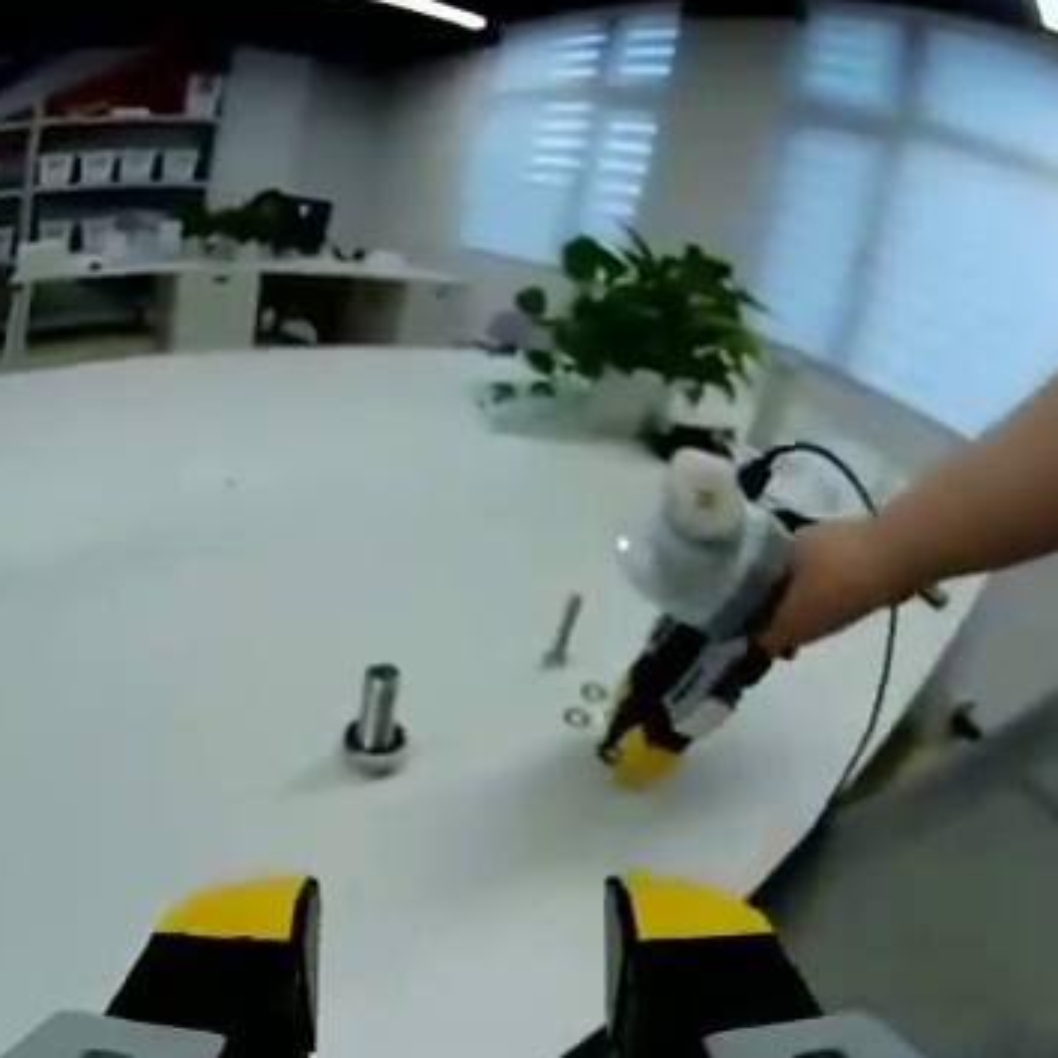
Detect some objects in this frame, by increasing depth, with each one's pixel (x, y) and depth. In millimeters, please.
metal bolt: [378, 727]; 342 mm
green potted plant: [638, 327]; 901 mm
white cabinet: [216, 306]; 2721 mm
green potted plant: [255, 222]; 2976 mm
white cabinet: [431, 312]; 3486 mm

